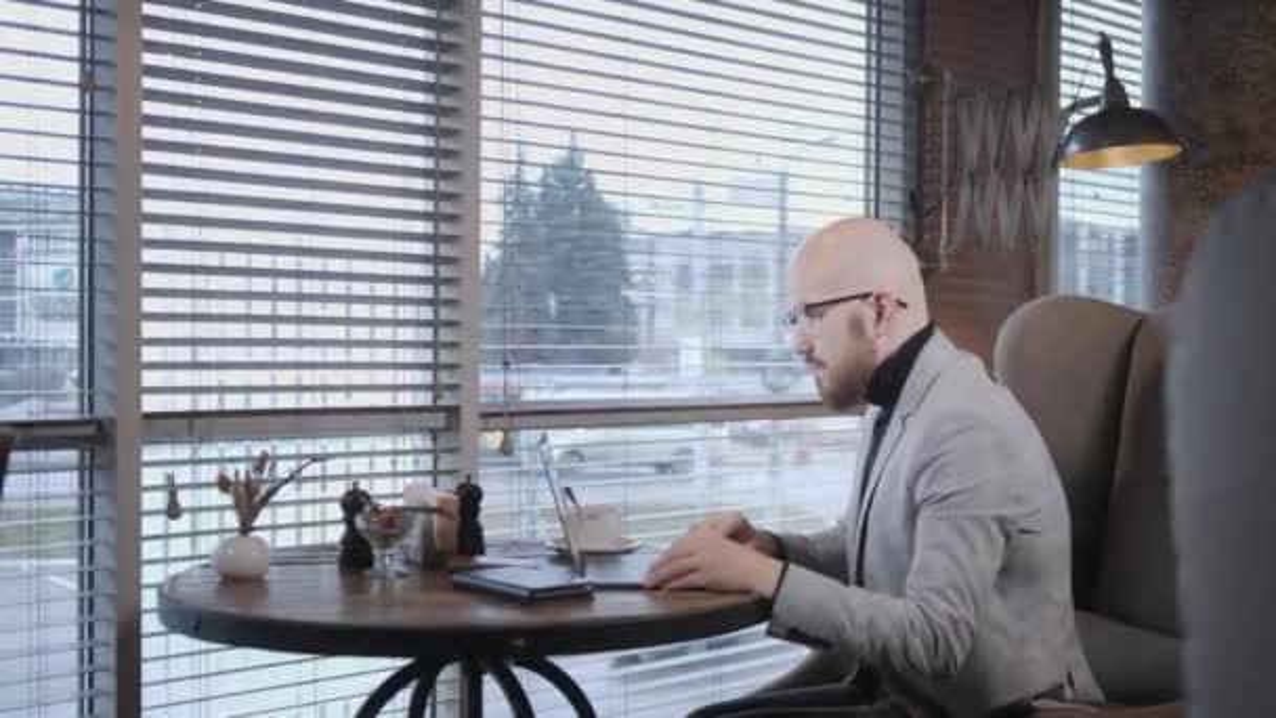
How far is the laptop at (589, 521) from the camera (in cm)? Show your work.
Opposite edges: (536, 449), (645, 574)
Physical size ~ 29.0 cm
Apparent size = sqrt((645 - 536)**2 + (574 - 449)**2) = 166 px
Focal length ~ 1340 px
Distance = focal length * physical size / apparent size = 1340 * 29.0 / 166 = 234.1 cm
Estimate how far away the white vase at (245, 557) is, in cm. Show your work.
Opposite edges: (211, 557), (271, 557)
Physical size ~ 9.6 cm
Apparent size = 271 - 211 = 60 px
Distance = focal length * physical size / apparent size = 1340 * 9.6 / 60 = 214.4 cm
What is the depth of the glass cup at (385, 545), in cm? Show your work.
Opposite edges: (382, 504), (382, 574)
Physical size ~ 11.7 cm
Apparent size = 574 - 504 = 70 px
Distance = focal length * physical size / apparent size = 1340 * 11.7 / 70 = 224.0 cm
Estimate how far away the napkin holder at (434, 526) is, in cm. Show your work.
Opposite edges: (428, 484), (428, 567)
Physical size ~ 14.5 cm
Apparent size = 567 - 484 = 83 px
Distance = focal length * physical size / apparent size = 1340 * 14.5 / 83 = 234.1 cm
